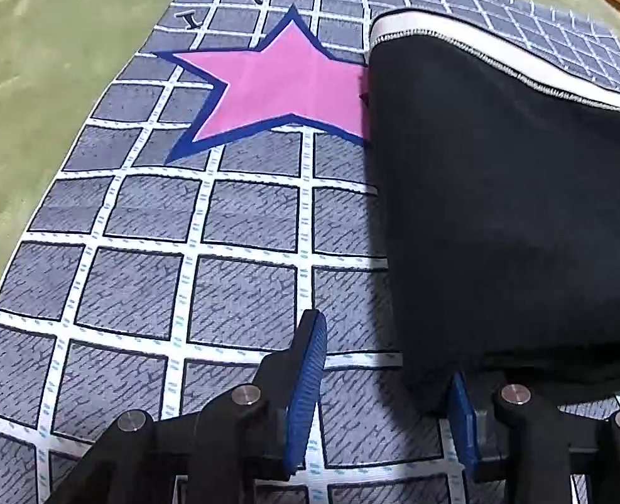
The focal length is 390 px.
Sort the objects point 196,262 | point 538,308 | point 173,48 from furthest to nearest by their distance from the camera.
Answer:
point 173,48
point 196,262
point 538,308

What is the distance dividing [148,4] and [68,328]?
1.040 ft

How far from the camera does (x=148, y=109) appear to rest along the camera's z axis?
0.191m

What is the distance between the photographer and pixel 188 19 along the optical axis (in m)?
0.256

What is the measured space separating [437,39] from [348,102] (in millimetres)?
70

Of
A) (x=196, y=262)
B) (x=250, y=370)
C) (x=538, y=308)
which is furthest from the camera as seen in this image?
(x=196, y=262)

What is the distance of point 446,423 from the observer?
11.1 centimetres

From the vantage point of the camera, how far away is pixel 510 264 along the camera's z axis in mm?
105

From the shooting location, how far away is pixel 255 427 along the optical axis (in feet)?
0.231

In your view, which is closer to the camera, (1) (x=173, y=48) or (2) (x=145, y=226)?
(2) (x=145, y=226)

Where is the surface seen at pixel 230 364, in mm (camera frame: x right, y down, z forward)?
(-26, 35, 118)

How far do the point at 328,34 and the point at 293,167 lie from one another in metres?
0.152

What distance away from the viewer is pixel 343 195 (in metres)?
0.166

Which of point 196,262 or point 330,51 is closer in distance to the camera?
point 196,262

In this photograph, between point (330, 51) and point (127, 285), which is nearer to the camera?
point (127, 285)

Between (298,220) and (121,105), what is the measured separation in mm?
129

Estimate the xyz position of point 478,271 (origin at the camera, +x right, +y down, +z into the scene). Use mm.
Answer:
(49, 6, 106)

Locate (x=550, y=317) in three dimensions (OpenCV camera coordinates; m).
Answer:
(0.067, 0.020, 0.093)

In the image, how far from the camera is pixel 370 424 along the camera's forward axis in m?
0.110

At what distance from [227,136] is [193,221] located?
2.17 inches

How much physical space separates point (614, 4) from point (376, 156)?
1379 millimetres

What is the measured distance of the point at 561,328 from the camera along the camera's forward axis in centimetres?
9.1

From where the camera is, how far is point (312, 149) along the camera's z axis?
0.597 ft
